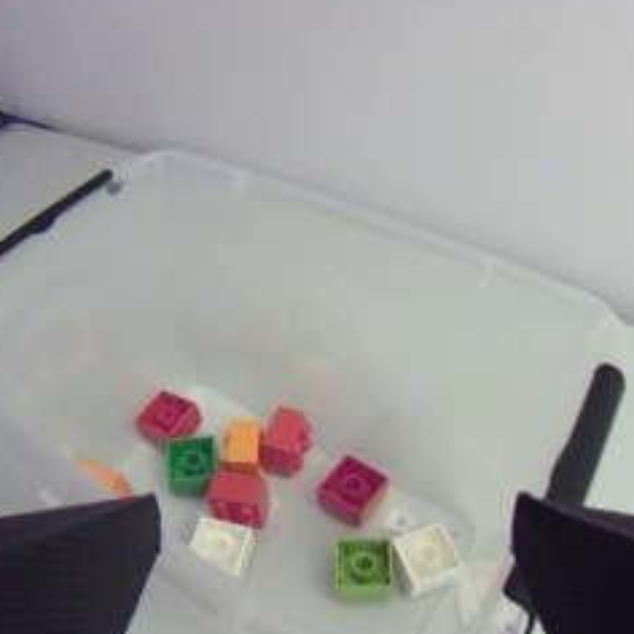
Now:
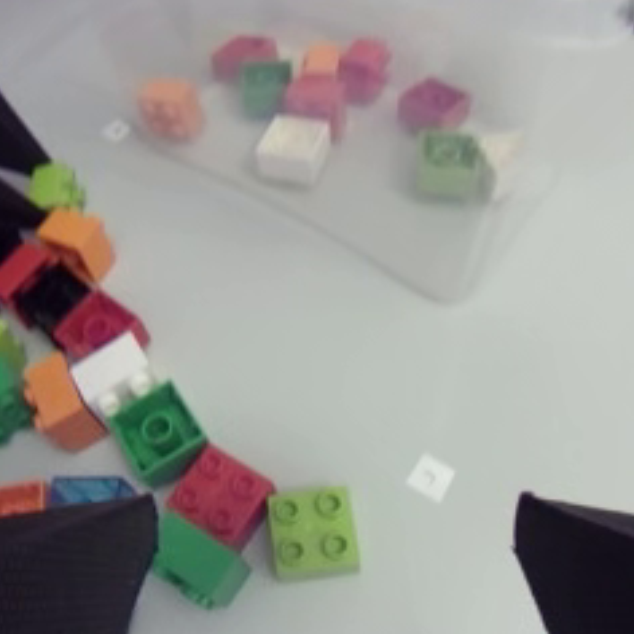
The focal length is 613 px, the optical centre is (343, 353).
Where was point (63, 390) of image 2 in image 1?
out of view
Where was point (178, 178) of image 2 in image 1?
hidden
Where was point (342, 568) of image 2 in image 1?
out of view
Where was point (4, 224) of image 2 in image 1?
out of view
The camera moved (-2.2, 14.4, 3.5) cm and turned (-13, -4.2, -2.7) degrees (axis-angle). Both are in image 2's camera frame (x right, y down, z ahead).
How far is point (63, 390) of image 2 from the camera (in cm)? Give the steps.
Same point in image 1: out of view, so can't triangulate
Depth ≈ 23.7 cm
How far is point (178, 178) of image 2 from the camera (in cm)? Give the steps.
Same point in image 1: hidden, so can't triangulate
Depth ≈ 33.8 cm
